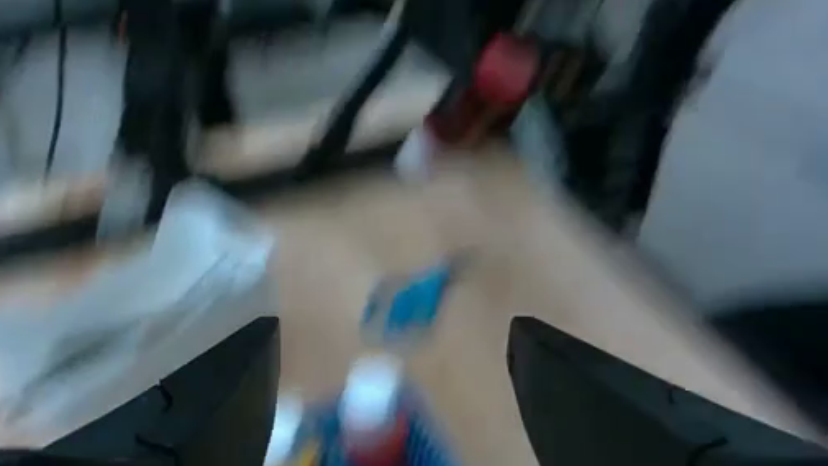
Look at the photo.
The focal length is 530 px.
The remaining forward travel before the fingers are even with the blue basket near column 418, row 461 is 14.2 cm.
The estimated depth of the red bottle near column 484, row 79 from the camera is 30.2 cm.
Relative to my fingers, the red bottle near column 484, row 79 is on my right.
